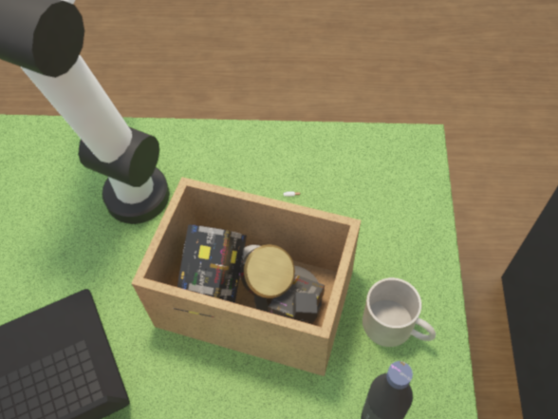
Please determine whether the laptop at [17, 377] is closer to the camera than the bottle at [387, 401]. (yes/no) no
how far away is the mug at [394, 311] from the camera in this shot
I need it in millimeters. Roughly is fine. roughly 1049 mm
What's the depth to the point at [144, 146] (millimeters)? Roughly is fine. roughly 1041 mm
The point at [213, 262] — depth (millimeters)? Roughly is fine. roughly 929 mm
